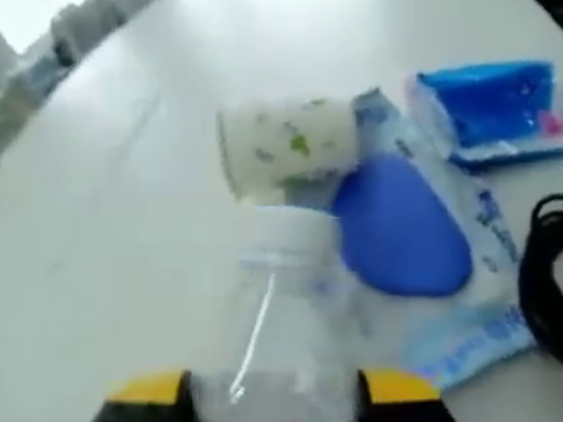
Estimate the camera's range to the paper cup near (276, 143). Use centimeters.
18.4 cm.

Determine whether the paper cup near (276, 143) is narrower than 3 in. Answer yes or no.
Yes.

